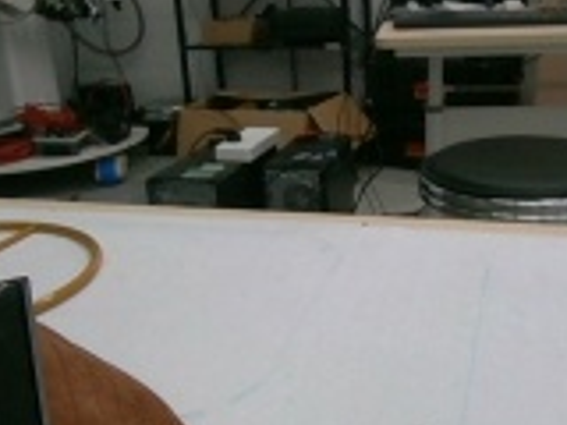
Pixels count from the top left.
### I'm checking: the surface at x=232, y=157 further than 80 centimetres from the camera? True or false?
True

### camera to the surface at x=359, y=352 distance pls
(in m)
Around 0.290 metres

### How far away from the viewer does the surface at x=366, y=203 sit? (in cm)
Around 252.8 centimetres

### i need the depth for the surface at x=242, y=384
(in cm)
Around 27.3 centimetres

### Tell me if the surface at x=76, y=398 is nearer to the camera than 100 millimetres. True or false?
False

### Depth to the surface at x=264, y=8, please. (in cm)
Around 339.3 centimetres

